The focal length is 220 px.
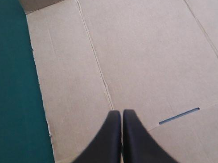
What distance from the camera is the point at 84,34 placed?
379mm

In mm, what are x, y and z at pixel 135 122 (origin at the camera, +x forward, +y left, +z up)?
(100, -12, -19)

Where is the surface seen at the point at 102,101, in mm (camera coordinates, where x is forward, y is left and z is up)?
(340, 9, -30)

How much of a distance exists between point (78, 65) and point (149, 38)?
0.13m

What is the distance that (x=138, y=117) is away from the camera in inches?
12.56

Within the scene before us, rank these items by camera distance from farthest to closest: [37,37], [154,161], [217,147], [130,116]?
[37,37] > [217,147] > [130,116] > [154,161]

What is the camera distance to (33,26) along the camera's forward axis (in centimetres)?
40.8

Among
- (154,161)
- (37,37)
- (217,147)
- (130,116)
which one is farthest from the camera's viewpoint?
(37,37)

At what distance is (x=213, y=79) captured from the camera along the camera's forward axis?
0.31 meters

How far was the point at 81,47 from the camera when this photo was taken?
37.4 centimetres

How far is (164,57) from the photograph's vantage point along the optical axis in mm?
337

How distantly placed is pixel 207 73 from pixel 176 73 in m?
0.04

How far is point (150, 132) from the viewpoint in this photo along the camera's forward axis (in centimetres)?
30.9

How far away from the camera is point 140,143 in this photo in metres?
0.08

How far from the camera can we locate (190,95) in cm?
31.1

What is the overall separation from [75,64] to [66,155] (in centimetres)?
14.0

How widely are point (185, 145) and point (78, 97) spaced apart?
0.560 feet

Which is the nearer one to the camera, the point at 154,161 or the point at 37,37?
the point at 154,161

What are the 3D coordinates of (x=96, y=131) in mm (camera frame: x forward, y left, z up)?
(330, 18, -73)

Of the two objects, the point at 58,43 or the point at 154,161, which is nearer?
the point at 154,161

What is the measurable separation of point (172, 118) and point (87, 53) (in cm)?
17.0

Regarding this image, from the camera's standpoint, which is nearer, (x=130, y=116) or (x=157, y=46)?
(x=130, y=116)

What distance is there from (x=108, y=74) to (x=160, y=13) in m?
0.14
